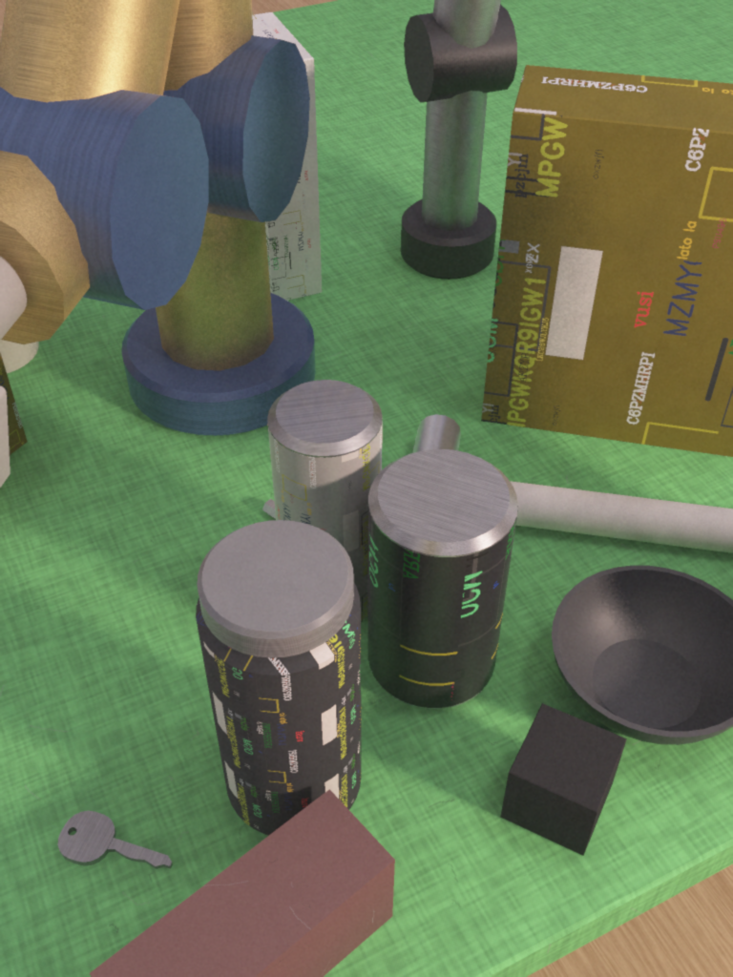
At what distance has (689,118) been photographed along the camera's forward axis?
1.741ft

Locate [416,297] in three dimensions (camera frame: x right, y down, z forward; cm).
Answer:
(3.7, -14.2, 78.3)

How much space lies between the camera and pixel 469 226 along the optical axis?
0.79 meters

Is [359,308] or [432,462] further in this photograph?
[359,308]

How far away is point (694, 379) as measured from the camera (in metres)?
0.62

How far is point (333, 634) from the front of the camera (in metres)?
0.39

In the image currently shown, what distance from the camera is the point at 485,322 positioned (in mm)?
760

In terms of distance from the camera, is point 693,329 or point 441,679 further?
point 693,329

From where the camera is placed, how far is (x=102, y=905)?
457 millimetres

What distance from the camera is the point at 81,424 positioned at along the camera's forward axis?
2.235 feet

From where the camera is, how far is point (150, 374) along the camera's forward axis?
0.66 metres

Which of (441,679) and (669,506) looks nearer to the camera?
(441,679)

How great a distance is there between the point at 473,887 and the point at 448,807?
0.04 meters

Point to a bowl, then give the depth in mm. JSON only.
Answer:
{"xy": [648, 653], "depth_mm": 548}

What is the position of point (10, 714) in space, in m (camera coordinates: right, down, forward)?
(-0.177, 0.112, 0.526)

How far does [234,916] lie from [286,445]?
19.6 cm

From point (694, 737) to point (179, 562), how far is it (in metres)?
0.29

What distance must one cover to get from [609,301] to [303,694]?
319 mm

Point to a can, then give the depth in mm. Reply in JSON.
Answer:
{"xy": [437, 575], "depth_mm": 452}
